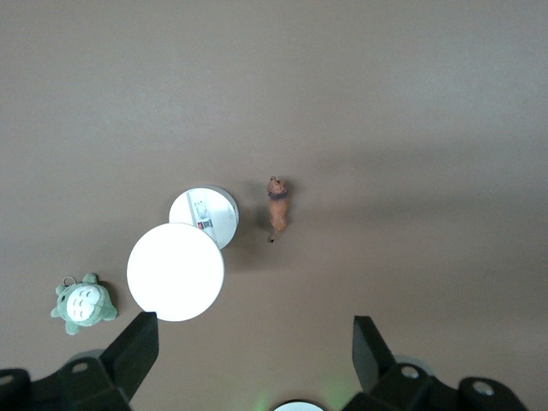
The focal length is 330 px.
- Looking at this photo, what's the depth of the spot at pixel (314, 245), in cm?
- about 62.1 cm
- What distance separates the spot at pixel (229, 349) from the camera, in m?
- about 0.673 m
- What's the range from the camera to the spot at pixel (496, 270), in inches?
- about 24.9 in
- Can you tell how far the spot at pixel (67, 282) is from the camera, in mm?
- about 638 mm
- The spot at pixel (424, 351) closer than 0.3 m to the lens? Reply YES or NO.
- NO
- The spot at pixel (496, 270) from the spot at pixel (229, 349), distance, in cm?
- about 54.7 cm
